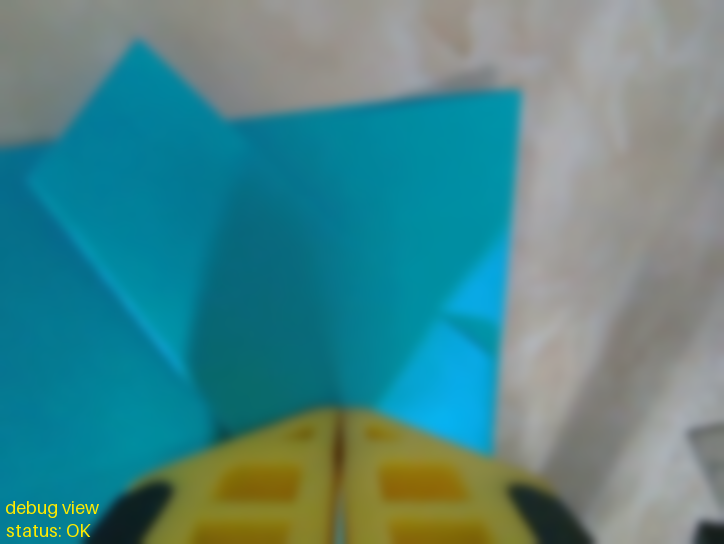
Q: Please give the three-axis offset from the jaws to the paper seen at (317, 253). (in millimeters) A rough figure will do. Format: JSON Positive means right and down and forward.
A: {"right_mm": -3, "down_mm": -35, "forward_mm": 2}
